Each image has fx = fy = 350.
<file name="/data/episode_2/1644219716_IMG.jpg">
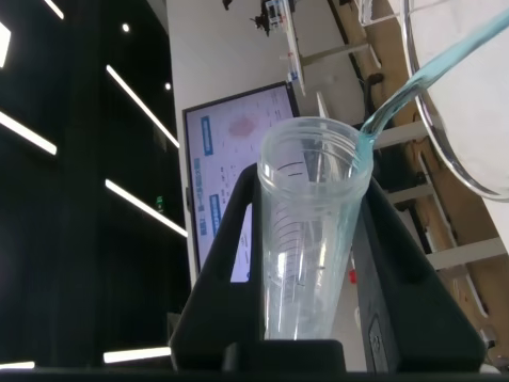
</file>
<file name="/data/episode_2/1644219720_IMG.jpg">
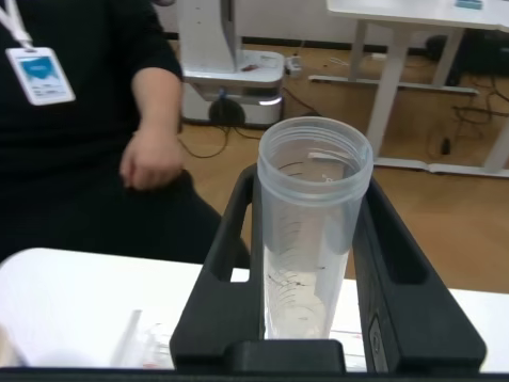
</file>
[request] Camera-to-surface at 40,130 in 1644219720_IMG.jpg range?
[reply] The surface at 40,130 in 1644219720_IMG.jpg sits about 0.62 m away.
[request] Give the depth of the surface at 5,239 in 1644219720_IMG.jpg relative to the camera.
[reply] Depth: 0.58 m.
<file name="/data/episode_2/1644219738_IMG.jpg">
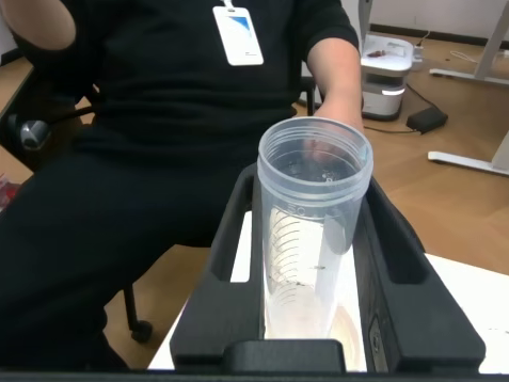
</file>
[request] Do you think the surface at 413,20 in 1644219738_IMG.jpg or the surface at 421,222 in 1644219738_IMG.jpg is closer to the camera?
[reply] I'd say the surface at 421,222 in 1644219738_IMG.jpg.
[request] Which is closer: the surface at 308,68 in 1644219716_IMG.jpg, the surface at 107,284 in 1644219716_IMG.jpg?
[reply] The surface at 308,68 in 1644219716_IMG.jpg is closer to the camera.
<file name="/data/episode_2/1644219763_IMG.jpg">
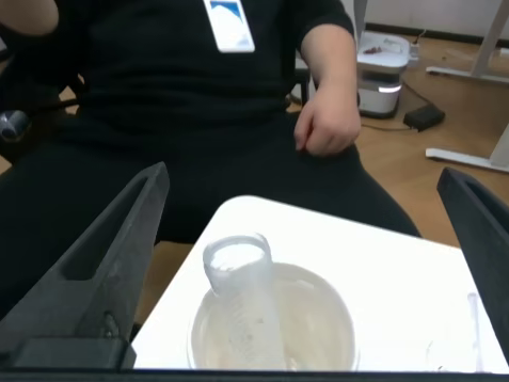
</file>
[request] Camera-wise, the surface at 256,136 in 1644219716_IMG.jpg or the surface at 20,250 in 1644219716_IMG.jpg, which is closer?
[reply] The surface at 256,136 in 1644219716_IMG.jpg is nearer the lens.
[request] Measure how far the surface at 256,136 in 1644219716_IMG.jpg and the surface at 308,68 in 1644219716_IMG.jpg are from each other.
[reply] Just about 1.24 m.
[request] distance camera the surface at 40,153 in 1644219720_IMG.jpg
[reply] The depth is 0.61 m.
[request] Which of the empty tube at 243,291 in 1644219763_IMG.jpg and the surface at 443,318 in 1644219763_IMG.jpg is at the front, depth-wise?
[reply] The empty tube at 243,291 in 1644219763_IMG.jpg is nearer.
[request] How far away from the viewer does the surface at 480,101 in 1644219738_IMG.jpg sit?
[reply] 1.92 m or so.
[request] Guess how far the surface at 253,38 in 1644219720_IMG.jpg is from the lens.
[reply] The camera is 3.05 m from the surface at 253,38 in 1644219720_IMG.jpg.
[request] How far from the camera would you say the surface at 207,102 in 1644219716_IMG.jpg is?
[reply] 3.88 m.
